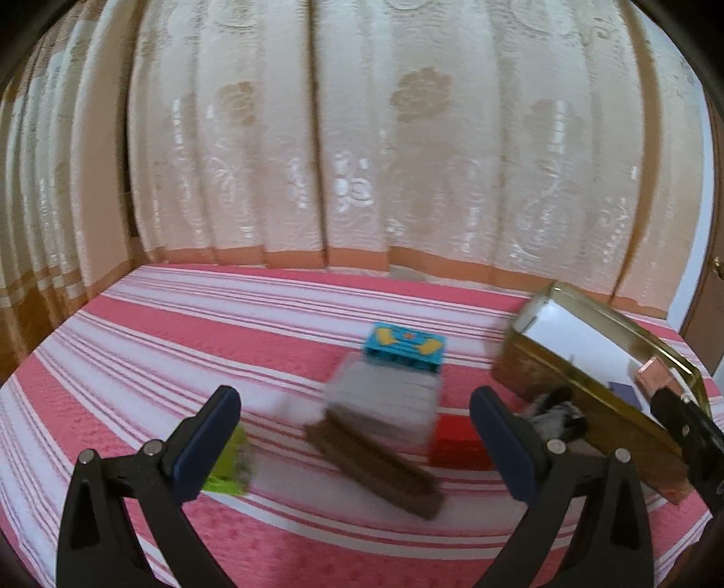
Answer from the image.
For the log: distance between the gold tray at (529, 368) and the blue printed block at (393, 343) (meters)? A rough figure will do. about 0.12 meters
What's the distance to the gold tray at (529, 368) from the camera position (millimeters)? about 193 millimeters
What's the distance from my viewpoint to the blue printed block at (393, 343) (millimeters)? about 219 millimeters
